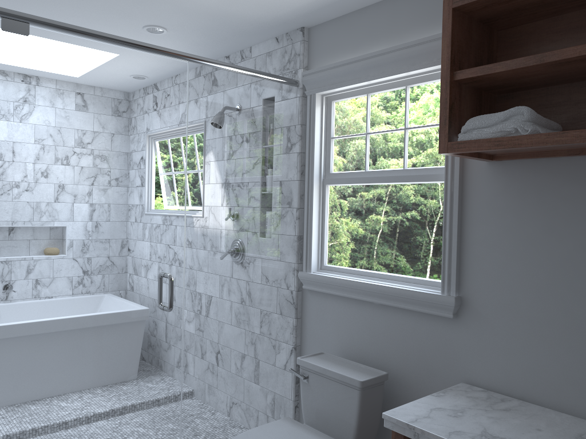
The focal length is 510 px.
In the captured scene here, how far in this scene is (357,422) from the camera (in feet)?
7.55

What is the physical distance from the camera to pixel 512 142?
5.48 ft

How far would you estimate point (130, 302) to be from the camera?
5.65 metres

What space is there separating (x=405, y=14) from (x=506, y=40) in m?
0.57

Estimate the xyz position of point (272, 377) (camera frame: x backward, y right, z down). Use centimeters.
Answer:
(-530, -22, 165)

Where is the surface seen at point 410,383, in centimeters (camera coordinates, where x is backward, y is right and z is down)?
(-240, 55, 78)

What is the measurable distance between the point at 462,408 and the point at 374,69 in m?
1.61

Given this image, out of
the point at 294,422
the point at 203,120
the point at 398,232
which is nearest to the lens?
the point at 294,422

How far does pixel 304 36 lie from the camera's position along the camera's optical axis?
2.94m

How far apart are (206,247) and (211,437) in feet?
6.63

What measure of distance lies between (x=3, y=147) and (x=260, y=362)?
12.9 feet

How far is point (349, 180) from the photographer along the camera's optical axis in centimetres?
275

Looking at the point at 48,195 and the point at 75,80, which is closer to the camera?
the point at 48,195

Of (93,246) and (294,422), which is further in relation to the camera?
(93,246)

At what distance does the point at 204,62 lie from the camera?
8.33ft

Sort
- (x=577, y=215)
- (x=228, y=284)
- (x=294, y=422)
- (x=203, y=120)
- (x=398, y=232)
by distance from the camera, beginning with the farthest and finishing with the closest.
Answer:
(x=398, y=232) → (x=203, y=120) → (x=228, y=284) → (x=294, y=422) → (x=577, y=215)

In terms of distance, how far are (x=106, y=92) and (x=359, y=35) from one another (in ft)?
17.5

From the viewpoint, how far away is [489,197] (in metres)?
2.11

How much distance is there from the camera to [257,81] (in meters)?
6.88

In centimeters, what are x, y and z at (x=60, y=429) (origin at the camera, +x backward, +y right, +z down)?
(-427, -195, 177)

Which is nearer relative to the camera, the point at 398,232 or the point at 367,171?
the point at 367,171

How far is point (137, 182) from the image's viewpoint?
21.8ft

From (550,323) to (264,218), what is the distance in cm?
432
